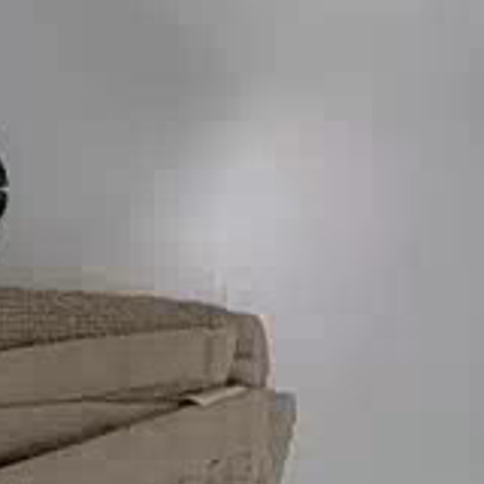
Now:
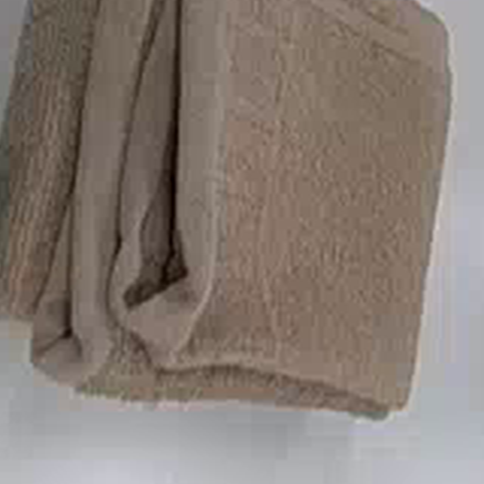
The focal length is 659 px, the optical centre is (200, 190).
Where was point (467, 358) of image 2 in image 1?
out of view
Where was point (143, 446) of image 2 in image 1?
out of view
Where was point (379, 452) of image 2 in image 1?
out of view
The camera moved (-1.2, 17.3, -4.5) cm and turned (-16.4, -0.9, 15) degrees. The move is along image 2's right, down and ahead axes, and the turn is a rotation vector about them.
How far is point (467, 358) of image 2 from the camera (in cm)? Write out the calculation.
Same point in image 1: out of view, so can't triangulate
Depth ≈ 40.6 cm
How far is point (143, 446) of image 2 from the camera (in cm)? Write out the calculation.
Same point in image 1: out of view, so can't triangulate
Depth ≈ 24.8 cm
